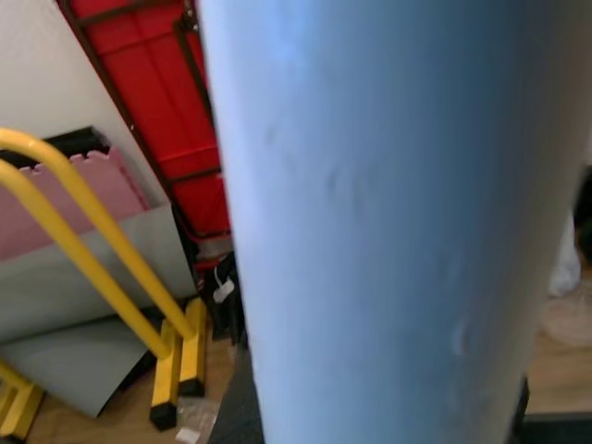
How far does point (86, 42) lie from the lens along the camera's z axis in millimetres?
750

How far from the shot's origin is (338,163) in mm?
60

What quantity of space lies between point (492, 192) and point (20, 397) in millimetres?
1212

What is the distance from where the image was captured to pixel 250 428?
63 mm

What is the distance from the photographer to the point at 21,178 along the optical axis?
65.3 cm

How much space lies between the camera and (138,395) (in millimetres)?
913

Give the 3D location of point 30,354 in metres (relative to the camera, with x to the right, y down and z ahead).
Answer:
(-0.606, 0.315, 0.846)

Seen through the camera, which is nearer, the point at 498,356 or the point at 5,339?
the point at 498,356

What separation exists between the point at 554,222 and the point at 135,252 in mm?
842

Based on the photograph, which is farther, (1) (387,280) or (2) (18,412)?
(2) (18,412)

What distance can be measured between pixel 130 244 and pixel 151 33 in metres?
0.44

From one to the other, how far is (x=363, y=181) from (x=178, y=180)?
91.7 centimetres

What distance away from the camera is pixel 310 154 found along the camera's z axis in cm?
6.2

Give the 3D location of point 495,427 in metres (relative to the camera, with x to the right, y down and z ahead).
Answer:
(0.043, 0.045, 0.080)

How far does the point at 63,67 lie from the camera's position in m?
0.83

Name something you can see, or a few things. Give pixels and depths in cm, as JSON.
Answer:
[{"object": "pale handle", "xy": [369, 222], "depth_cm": 6.2}]

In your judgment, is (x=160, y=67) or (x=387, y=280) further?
(x=160, y=67)

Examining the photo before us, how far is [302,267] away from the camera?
6.8 cm
